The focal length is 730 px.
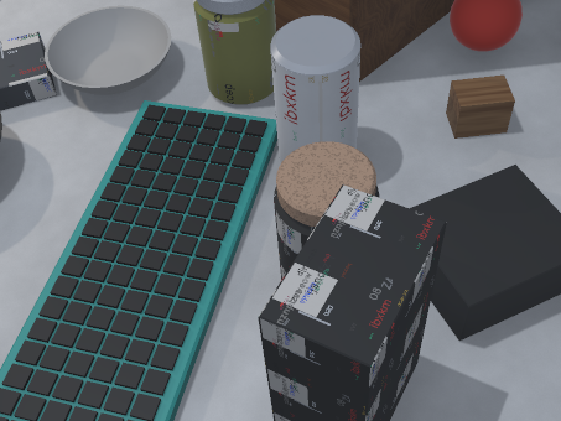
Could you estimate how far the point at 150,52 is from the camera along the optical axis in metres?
0.72

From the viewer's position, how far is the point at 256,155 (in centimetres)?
62.0

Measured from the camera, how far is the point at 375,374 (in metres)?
0.35

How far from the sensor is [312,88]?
1.747 feet

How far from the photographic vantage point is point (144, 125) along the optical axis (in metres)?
0.65

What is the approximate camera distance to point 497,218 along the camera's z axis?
1.715 ft

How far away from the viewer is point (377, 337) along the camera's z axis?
34.1 cm

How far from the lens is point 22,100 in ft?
2.27

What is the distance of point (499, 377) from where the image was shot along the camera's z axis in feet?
1.63

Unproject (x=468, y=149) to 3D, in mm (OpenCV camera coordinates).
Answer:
(160, -52, 630)
